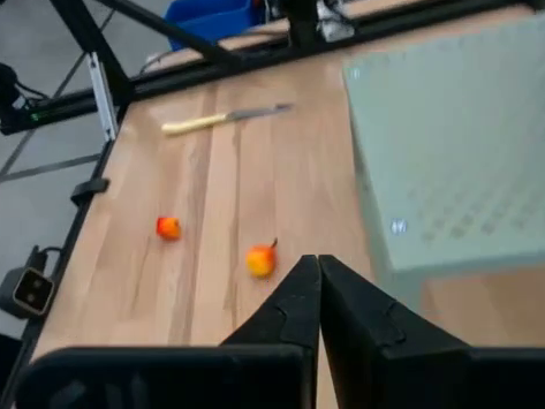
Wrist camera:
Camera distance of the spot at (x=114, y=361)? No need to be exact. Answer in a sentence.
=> From the viewpoint of this photo, the spot at (x=114, y=361) is 4 centimeters away.
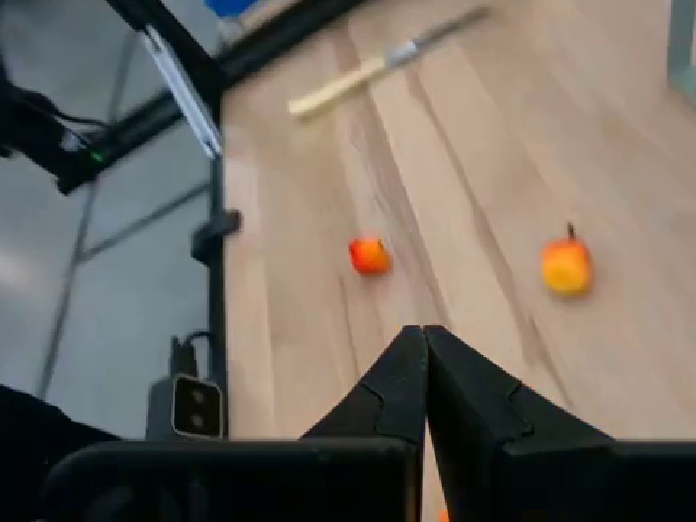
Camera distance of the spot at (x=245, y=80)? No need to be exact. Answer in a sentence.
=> From the viewpoint of this photo, the spot at (x=245, y=80) is 62 centimeters away.
